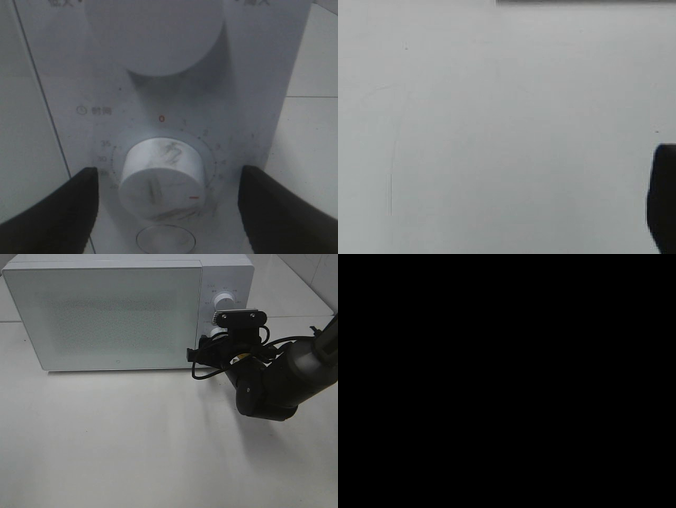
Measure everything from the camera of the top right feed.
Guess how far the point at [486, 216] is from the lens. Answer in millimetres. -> 398
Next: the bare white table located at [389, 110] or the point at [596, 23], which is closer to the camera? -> bare white table located at [389, 110]
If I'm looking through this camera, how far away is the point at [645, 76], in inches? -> 19.4
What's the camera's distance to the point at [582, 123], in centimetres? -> 45.6
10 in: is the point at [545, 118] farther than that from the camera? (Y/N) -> Y
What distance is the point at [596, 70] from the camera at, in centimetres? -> 49.2
